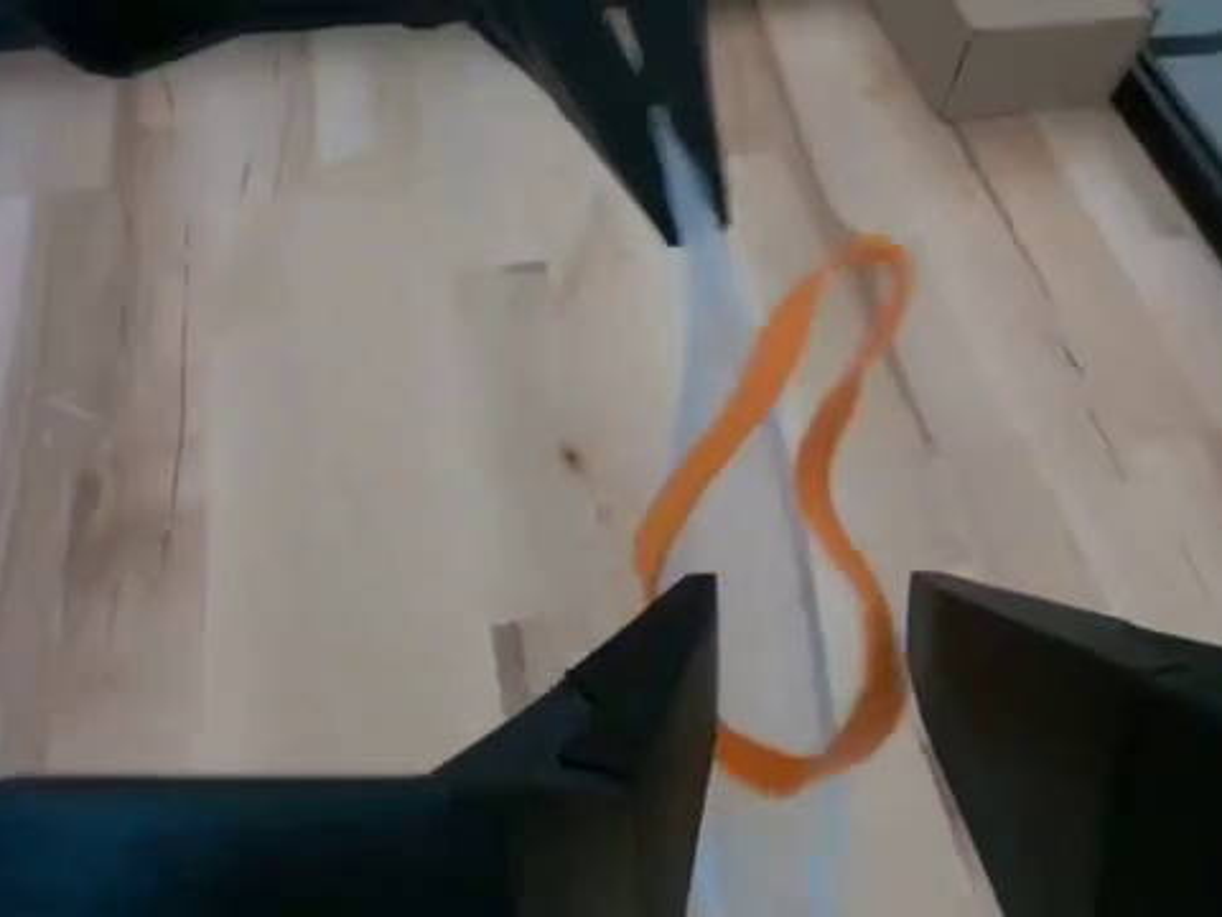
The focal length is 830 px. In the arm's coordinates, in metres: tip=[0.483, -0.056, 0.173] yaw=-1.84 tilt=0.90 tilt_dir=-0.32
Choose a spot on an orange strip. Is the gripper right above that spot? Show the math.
Orange strip: at (775, 773)
Spot straight below the gripper: (731, 807)
Error right in the image ≈ 0.014 m
Error up in the image ≈ 0.010 m
Image right, in the arm's axes = (cos(yaw), sin(yaw)) = (cos(-1.84), sin(-1.84)) = (-0.266, -0.964)
Image up, in the arm's axes = (-sin(yaw), cos(yaw)) = (0.964, -0.266)
Move = error right · image right + error up · image up = 0.014 · (-0.266, -0.964) + 0.010 · (0.964, -0.266) = (0.006, -0.016) m
Target = tip + move = (0.483, -0.056) + (0.006, -0.016) = (0.489, -0.072) m
Length of the move = √(0.006² + (-0.016)²) = 0.017 m
Lined up (within 0.02 m)? 0.017 < 0.02, so yes
